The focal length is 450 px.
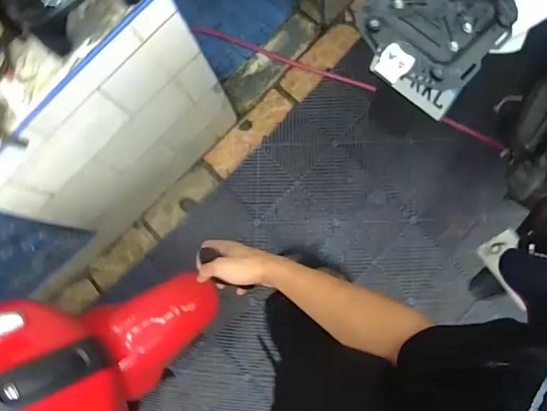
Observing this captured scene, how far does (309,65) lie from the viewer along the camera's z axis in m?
1.666

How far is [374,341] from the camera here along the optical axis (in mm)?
484

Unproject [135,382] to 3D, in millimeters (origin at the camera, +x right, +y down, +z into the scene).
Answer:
(-307, 441, 992)

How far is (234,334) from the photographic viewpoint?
5.065ft

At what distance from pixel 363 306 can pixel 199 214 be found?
121.5 cm

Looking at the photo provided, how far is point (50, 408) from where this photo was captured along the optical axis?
0.740 m

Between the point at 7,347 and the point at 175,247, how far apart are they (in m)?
0.856

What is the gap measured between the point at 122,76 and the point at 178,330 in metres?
0.644

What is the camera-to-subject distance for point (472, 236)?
59.04 inches

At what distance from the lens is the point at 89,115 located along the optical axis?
0.926 m

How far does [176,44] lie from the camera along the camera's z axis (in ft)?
3.211

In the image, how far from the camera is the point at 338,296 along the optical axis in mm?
544

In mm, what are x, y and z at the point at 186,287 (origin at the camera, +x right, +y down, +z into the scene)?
(-213, 211, 1114)

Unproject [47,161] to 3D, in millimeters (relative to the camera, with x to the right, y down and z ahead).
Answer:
(-520, -94, 936)

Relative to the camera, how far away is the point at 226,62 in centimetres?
170.2
